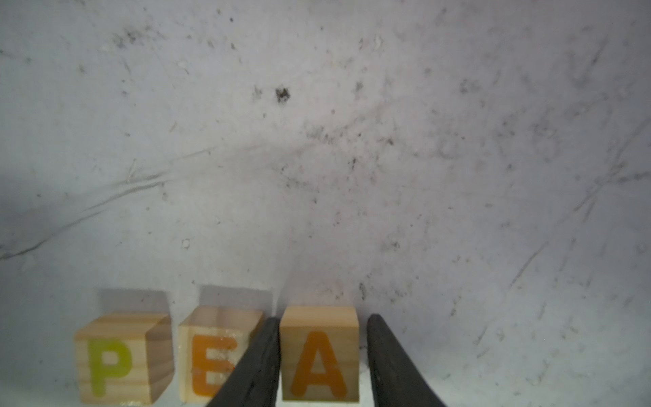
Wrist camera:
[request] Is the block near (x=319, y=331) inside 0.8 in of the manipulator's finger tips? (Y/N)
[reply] Y
